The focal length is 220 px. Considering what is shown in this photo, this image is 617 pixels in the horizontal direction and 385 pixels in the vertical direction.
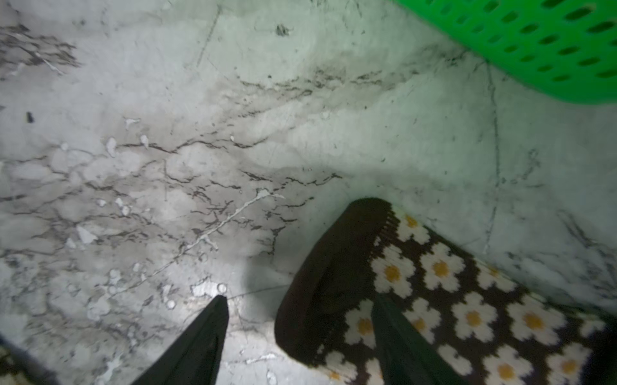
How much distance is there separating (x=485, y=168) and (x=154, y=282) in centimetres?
18.0

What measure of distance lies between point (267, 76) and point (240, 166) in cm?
4.7

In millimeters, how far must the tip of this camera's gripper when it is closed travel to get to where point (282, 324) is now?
16

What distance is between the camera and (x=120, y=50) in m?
0.120

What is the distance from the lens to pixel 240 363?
0.371 ft

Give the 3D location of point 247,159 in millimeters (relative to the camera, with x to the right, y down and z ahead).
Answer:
(-28, -14, 115)

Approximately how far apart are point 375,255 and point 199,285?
0.093m

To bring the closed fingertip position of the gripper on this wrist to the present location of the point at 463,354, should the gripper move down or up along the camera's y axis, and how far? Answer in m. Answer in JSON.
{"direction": "down", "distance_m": 0.025}

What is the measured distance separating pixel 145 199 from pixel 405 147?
0.462 feet

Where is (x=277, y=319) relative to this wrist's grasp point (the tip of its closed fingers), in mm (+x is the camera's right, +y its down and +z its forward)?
(-12, 10, 11)

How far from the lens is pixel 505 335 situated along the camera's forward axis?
0.103 meters

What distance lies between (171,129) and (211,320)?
0.092m

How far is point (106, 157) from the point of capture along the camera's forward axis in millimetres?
119

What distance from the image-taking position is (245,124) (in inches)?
4.54

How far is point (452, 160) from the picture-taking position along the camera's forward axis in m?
0.109

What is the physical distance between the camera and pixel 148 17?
0.120 meters

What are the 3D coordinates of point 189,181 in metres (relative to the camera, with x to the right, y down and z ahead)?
(-0.060, -0.003, 0.116)

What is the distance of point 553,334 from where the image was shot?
101mm

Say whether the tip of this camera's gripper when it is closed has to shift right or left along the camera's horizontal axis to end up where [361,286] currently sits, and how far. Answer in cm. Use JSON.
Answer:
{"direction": "right", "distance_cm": 2.9}

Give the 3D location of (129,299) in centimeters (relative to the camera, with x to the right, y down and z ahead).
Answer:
(-9.3, 5.7, 11.7)

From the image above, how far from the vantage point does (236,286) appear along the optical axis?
0.114 meters

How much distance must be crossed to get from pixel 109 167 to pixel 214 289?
0.281 ft
